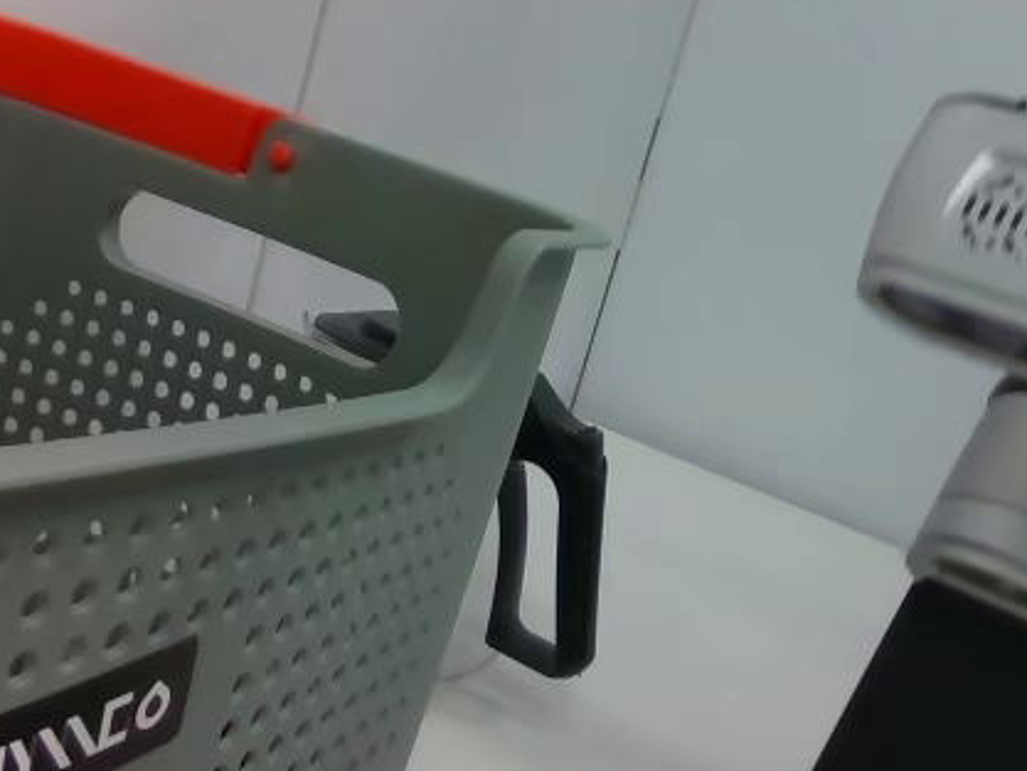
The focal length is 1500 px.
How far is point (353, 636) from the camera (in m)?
0.335
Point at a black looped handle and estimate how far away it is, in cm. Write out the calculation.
Position in the image: (557, 442)
Endpoints: (538, 671), (562, 402)
Size in pixels = √((562 − 538)² + (671 − 402)²) = 270 px
Physical size ≈ 9.8 cm
Distance from the camera = focal length × physical size ÷ size in pixels = 1500 × 9.8 ÷ 270 = 54.4 cm
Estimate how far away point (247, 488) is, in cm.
27.1
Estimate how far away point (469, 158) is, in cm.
79.6
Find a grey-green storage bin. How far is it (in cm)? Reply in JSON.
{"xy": [134, 553], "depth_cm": 25.0}
